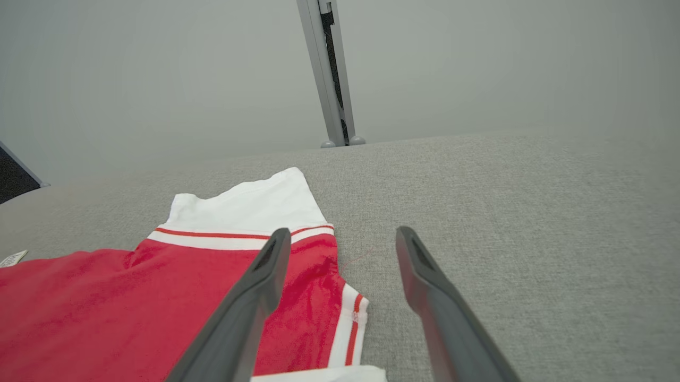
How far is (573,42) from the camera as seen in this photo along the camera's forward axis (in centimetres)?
43.4

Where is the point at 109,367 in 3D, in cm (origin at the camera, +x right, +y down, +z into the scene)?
(-13.6, 10.5, 14.8)

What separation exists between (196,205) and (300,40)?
1.235 feet

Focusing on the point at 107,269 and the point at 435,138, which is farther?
the point at 435,138

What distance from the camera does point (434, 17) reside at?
0.440 metres

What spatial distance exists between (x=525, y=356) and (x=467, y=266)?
5.6cm

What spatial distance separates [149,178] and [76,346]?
0.244 meters

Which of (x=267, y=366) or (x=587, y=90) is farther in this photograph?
(x=587, y=90)

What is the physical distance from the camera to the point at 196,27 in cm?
48.3

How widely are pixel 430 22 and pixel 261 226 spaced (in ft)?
1.475

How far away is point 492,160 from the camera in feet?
0.875

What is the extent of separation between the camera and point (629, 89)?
466mm

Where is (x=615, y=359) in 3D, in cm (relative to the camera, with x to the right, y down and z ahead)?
(13.7, 8.5, 12.0)

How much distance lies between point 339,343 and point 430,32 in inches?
19.86

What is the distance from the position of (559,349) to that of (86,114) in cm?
92.1

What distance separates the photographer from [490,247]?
0.180 meters

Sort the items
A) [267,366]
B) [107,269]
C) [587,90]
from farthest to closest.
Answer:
[587,90] → [107,269] → [267,366]

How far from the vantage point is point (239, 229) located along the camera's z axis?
8.89 inches

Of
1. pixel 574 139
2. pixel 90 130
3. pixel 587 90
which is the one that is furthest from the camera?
pixel 90 130

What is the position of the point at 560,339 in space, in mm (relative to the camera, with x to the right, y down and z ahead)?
(116, 78, 132)

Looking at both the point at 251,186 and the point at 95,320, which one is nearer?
the point at 95,320

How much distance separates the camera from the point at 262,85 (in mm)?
542

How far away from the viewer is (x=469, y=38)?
45.4 cm
